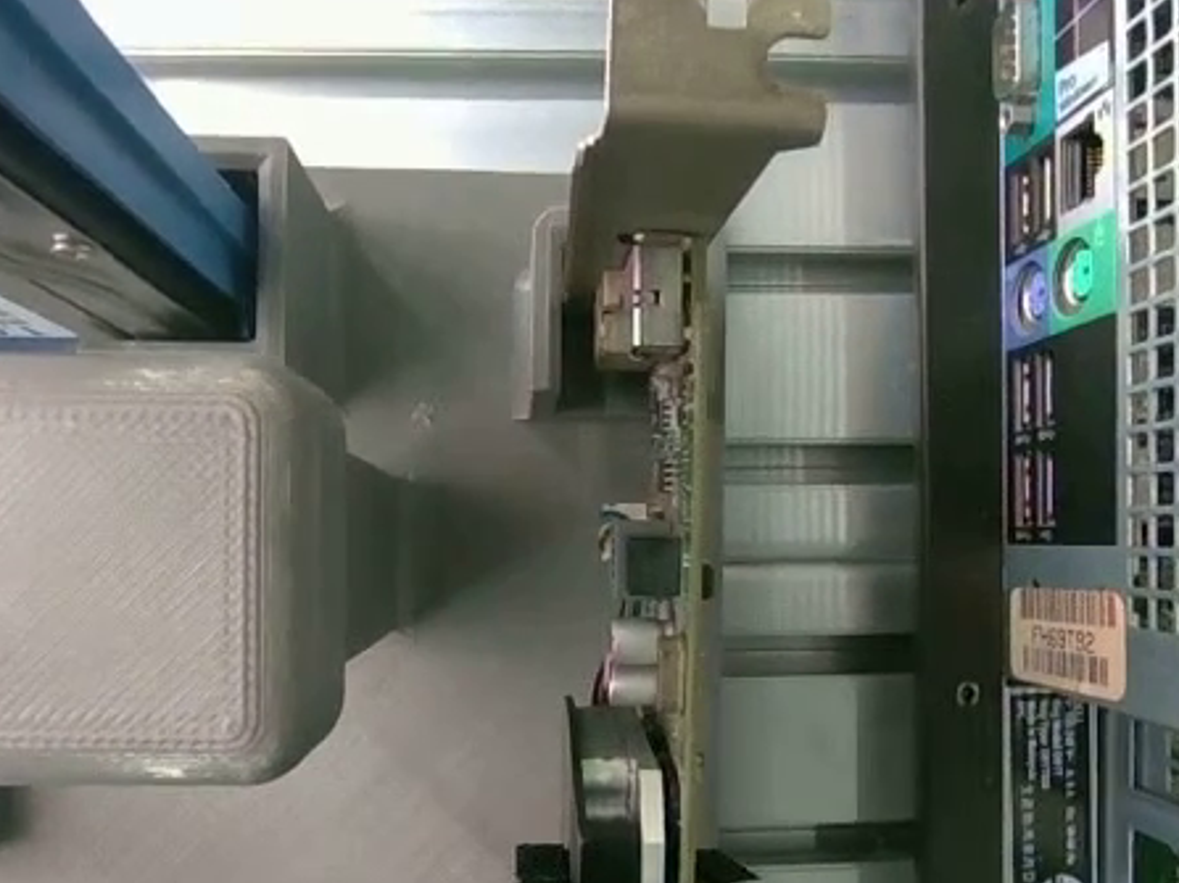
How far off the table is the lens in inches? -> 8.4
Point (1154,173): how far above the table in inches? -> 2.6
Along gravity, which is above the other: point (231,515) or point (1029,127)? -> point (231,515)
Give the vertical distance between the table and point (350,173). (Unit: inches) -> 0.0
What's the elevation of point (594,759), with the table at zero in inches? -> 3.1
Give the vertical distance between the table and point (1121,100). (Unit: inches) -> 2.3
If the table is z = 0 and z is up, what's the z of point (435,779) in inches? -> 0.0
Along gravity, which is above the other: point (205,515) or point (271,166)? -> point (205,515)
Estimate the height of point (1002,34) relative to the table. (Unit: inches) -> 1.0
